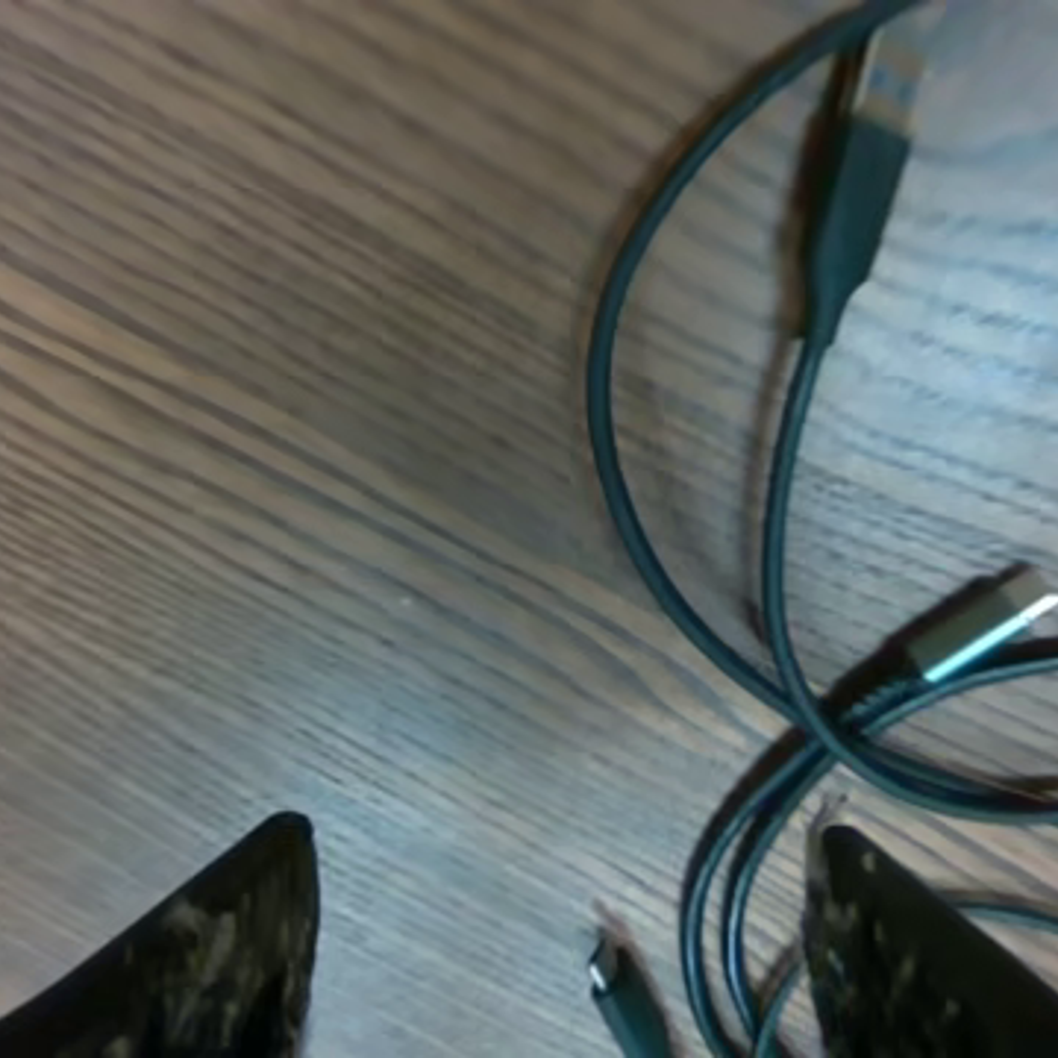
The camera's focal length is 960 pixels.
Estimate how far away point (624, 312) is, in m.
0.176
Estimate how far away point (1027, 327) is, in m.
0.169
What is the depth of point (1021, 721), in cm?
18.9
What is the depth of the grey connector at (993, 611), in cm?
18.2
